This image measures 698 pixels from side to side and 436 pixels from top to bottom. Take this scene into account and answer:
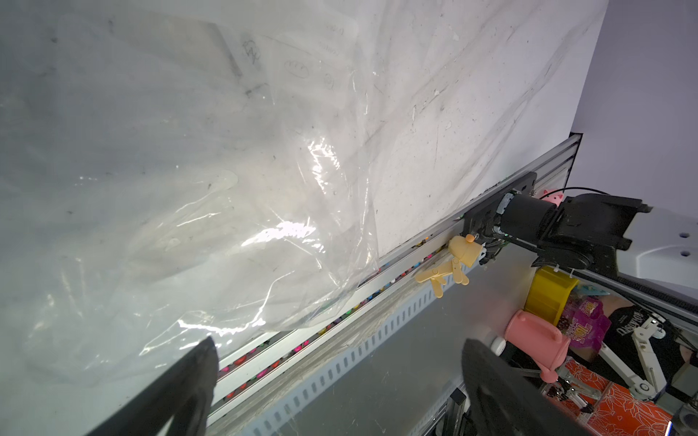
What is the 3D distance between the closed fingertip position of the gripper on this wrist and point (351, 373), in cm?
25.7

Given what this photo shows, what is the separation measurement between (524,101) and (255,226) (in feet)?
1.263

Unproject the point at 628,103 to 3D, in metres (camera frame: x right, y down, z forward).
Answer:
(0.541, -0.196, 0.464)

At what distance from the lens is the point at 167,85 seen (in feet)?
0.401

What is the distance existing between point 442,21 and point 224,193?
8.73 inches

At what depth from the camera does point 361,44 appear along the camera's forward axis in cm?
17.4

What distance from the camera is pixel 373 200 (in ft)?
0.762

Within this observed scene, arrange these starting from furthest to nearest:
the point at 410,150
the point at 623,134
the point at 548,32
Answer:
the point at 623,134
the point at 548,32
the point at 410,150

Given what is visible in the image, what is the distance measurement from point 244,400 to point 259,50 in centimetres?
26.5

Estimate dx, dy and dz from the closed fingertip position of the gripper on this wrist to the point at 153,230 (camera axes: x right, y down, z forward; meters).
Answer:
(-0.107, -0.042, 0.045)

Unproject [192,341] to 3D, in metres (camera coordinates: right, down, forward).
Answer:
(-0.107, 0.085, 0.175)

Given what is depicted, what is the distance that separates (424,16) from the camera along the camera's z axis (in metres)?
0.197

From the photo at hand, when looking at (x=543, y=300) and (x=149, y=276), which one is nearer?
(x=149, y=276)

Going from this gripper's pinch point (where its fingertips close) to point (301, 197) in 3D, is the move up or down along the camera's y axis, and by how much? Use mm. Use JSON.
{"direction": "up", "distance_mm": 63}

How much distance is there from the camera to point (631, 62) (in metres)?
0.442

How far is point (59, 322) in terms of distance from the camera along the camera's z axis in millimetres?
129

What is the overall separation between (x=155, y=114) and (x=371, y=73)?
0.142 meters

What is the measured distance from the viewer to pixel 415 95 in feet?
0.720

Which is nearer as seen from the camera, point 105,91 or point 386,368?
point 105,91

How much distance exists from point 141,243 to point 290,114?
0.112 m

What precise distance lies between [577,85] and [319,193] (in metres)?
0.528

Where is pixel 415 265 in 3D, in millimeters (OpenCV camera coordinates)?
(96, 62, 325)

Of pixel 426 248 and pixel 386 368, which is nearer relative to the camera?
pixel 426 248

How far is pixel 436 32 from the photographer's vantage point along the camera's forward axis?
209mm

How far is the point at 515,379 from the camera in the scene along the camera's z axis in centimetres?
7.2

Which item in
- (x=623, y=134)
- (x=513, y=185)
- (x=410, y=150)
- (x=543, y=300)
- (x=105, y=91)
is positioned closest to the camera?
(x=105, y=91)

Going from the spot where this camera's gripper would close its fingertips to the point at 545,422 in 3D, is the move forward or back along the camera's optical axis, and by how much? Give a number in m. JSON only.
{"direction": "back", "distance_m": 0.034}
